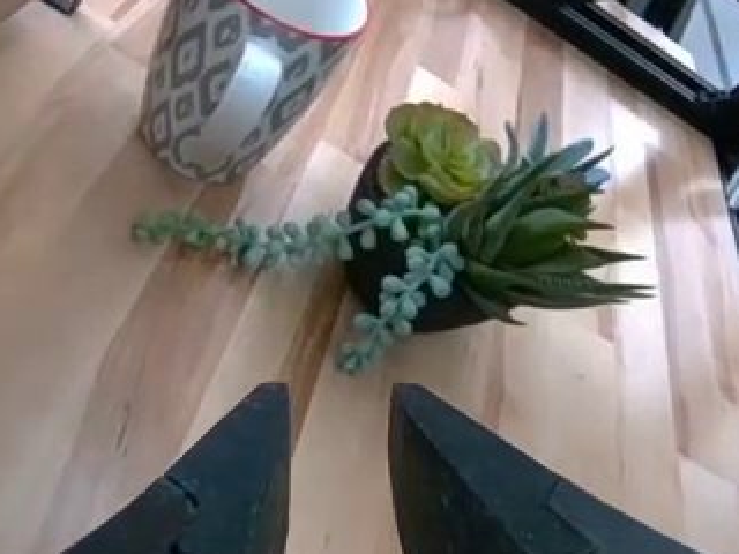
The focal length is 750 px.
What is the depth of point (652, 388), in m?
0.453
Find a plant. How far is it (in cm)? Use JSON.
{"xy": [442, 158], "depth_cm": 34.4}
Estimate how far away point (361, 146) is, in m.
0.457
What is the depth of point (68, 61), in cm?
38.1
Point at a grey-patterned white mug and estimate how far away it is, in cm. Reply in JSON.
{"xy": [257, 72], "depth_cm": 29.1}
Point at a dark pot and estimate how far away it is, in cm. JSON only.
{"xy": [446, 315], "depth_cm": 33.8}
